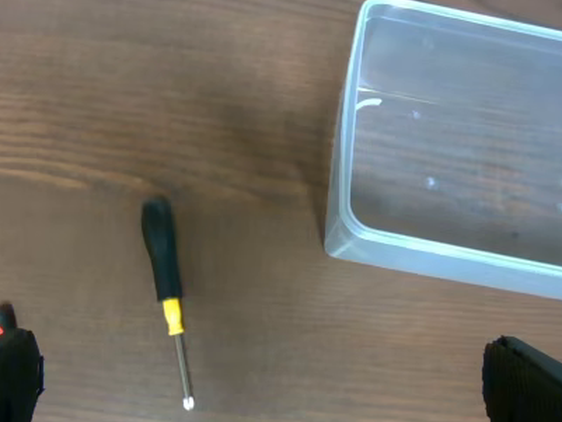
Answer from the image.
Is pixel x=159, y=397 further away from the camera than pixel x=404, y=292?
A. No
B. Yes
A
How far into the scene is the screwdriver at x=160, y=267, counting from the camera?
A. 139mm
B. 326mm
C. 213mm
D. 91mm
B
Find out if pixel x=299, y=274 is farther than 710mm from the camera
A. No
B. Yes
A
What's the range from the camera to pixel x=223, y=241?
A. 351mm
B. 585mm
A
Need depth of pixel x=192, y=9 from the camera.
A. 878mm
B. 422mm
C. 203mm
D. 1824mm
B
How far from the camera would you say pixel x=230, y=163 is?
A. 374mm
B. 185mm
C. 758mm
A
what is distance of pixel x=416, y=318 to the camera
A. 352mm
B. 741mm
A
